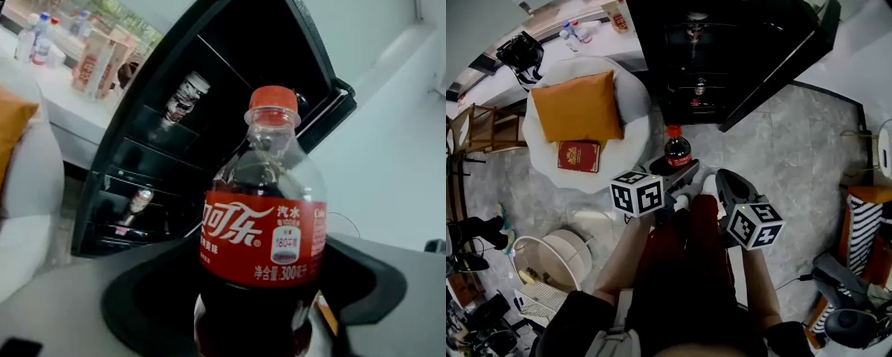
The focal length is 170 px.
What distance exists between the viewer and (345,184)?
149.3 cm

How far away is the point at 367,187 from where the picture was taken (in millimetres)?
1362

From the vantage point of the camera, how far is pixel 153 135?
58.9cm

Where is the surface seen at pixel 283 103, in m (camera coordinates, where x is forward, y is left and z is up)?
(0.094, -0.038, 0.048)

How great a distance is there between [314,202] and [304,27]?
1.042 feet

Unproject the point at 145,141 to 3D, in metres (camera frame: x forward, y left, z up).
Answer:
(0.622, 0.299, 0.136)

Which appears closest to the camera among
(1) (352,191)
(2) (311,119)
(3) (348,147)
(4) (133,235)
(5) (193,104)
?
(2) (311,119)

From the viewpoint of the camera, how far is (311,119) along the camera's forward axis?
1.219 feet

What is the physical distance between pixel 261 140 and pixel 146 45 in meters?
0.832

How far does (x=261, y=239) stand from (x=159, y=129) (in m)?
0.588

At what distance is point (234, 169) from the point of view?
3.57 inches

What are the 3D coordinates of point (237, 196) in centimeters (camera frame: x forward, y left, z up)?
(7.9, -0.7, -0.9)

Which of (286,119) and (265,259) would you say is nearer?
(265,259)

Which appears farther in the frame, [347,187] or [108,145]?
[347,187]

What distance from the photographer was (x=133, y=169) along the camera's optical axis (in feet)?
2.360

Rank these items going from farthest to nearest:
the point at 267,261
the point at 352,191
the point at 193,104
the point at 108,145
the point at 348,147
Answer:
the point at 352,191
the point at 348,147
the point at 193,104
the point at 108,145
the point at 267,261

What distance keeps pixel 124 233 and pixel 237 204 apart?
0.803 metres

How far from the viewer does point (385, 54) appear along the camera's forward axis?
2.388 ft

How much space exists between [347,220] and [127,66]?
2.133 m

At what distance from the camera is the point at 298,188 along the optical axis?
0.245 feet

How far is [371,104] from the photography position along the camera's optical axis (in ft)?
2.796

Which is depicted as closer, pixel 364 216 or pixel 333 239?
pixel 333 239

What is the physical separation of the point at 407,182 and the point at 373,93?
3.486 feet
